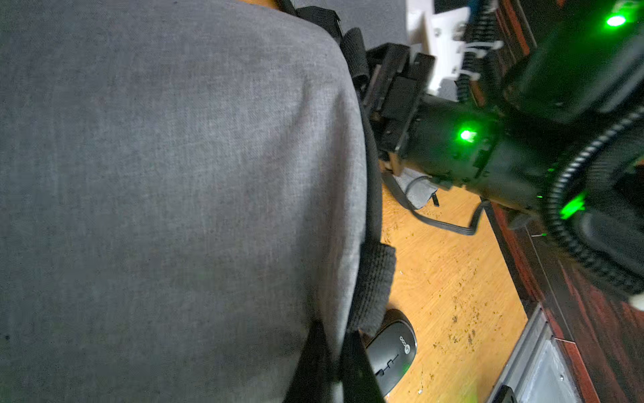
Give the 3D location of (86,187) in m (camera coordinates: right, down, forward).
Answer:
(-0.086, -0.005, 0.081)

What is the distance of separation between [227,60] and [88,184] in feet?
0.228

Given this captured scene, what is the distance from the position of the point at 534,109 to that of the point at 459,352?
0.365 metres

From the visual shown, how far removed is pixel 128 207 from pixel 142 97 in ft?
0.135

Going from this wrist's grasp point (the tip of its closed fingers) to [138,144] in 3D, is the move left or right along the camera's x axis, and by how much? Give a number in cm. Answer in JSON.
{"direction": "left", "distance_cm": 7.2}

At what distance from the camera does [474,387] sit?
0.354m

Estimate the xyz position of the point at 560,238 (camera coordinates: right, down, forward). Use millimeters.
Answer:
(128, 19, 123)

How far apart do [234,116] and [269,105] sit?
0.049ft

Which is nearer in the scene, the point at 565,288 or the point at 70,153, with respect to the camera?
the point at 70,153

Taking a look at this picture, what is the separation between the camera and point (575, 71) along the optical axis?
105mm

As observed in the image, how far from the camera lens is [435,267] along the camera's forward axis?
36.6 cm

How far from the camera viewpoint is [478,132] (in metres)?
0.142

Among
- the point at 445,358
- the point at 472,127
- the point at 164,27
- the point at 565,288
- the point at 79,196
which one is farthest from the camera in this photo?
the point at 565,288

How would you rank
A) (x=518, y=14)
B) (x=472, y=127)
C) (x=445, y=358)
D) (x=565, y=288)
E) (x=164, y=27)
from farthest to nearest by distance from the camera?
(x=565, y=288) → (x=518, y=14) → (x=445, y=358) → (x=472, y=127) → (x=164, y=27)

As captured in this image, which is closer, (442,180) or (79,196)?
(79,196)

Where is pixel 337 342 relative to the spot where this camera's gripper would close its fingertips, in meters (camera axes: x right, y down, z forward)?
(0.004, -0.003, -0.013)

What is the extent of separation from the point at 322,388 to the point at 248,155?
0.080 metres

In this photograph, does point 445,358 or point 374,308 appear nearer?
point 374,308

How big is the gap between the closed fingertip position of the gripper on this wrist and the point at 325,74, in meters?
0.108

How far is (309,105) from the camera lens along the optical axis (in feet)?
0.330

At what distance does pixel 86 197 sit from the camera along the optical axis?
0.264 ft

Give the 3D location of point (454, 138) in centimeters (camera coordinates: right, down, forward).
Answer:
(8.3, -3.8, 14.6)

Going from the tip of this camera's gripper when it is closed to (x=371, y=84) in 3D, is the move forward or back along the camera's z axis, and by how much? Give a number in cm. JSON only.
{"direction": "forward", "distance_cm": 5.1}

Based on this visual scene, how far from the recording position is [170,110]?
3.54 inches

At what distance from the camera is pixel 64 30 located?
90 mm

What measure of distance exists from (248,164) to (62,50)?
83 mm

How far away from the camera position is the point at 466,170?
14.6 cm
